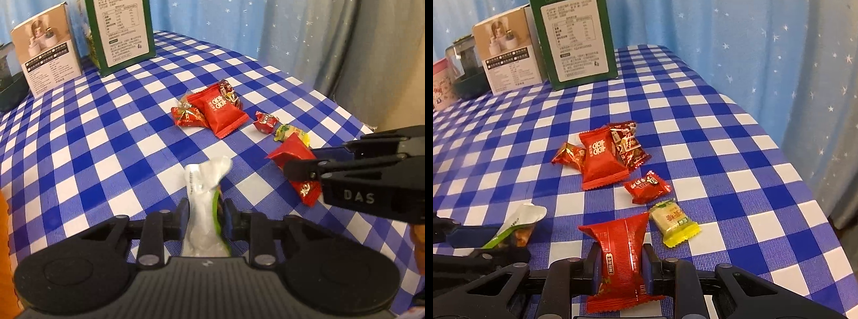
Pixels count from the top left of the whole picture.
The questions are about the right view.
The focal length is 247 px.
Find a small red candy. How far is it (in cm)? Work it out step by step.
Pixel: (647, 186)
Opposite edges: (642, 177), (654, 199)
Span in the image = √((654 - 642)² + (199 - 177)²) = 25 px
True span ≈ 2.2 cm
Distance = focal length · true span / span in the image = 247 · 2.2 / 25 = 21.7 cm
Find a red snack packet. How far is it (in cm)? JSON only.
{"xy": [620, 259], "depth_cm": 13.1}
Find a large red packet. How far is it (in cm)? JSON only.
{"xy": [601, 160], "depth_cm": 23.6}
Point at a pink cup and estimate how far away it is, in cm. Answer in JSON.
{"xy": [438, 84], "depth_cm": 49.5}
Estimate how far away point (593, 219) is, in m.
0.215
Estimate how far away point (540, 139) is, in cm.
31.7
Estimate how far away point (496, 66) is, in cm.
45.3
